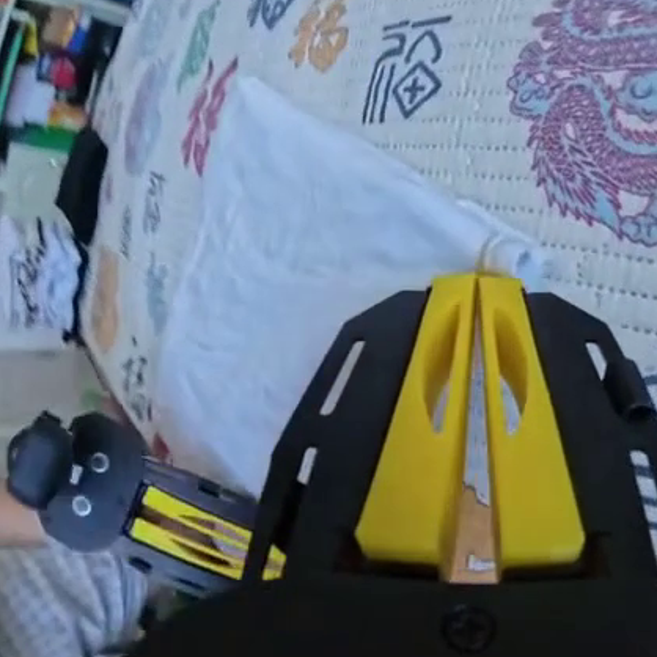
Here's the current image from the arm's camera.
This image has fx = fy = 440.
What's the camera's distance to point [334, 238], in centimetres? Maybe 23.8 cm.
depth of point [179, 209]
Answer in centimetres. Point [179, 209] sits about 41.1 cm away.
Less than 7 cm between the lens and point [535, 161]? no
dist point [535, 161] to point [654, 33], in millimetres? Somewhere around 70 mm.
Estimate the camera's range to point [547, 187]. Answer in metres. 0.147 m.
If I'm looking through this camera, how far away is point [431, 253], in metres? Approximately 0.188 m.
